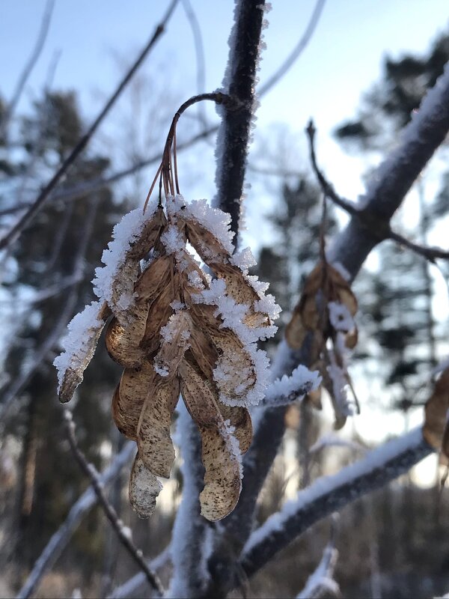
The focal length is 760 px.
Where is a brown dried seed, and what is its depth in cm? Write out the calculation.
Position in the image: (83, 363)
Edge pixels: (60, 402), (108, 306)
Span in pixels = √((108 − 60)² + (402 − 306)²) = 107 px
Actual span ≈ 3.1 cm
Distance from the camera = focal length × actual span / span in pixels = 760 × 3.1 / 107 = 22.0 cm
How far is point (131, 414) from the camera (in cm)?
22.9
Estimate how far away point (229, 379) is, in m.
0.224
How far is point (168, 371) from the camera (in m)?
0.222
